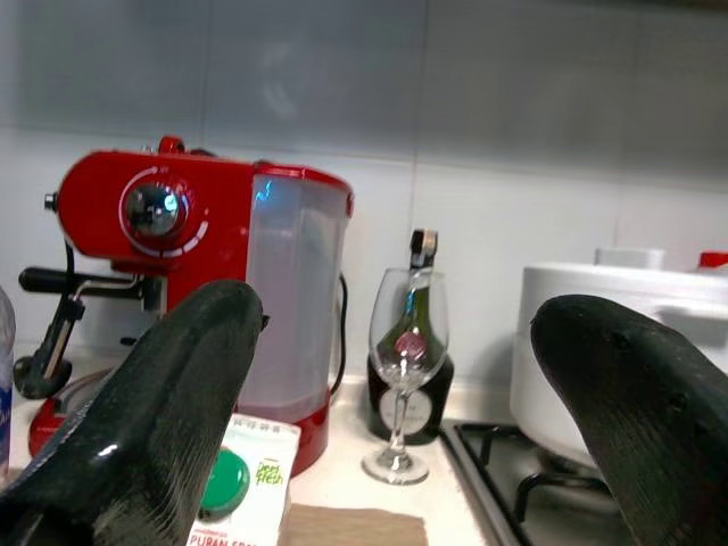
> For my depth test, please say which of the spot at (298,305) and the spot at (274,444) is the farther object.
The spot at (298,305).
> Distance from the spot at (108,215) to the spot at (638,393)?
0.406 m.
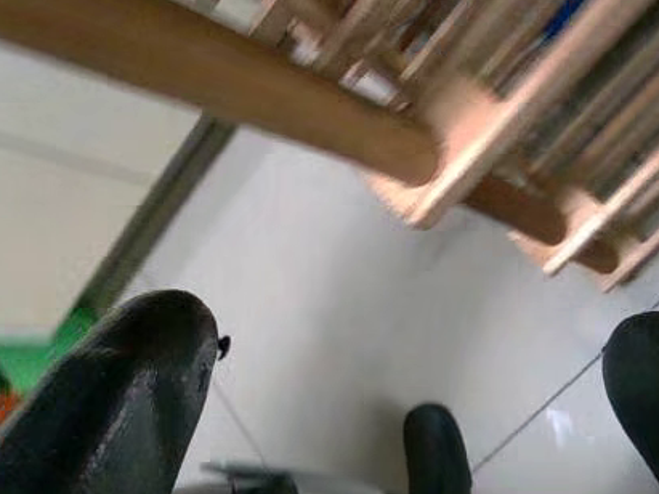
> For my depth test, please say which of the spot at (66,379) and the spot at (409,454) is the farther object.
The spot at (409,454).
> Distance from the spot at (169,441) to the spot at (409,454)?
0.637 m.
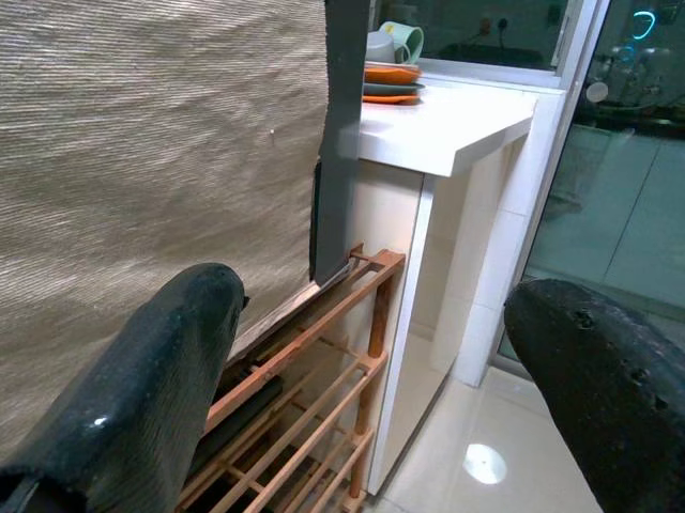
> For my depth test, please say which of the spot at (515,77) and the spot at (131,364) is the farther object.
The spot at (515,77).
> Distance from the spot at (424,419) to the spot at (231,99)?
1.016 m.
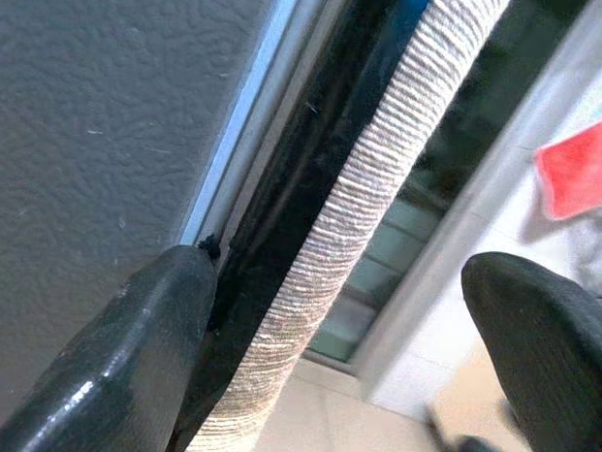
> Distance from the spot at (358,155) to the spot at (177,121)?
0.045 m.
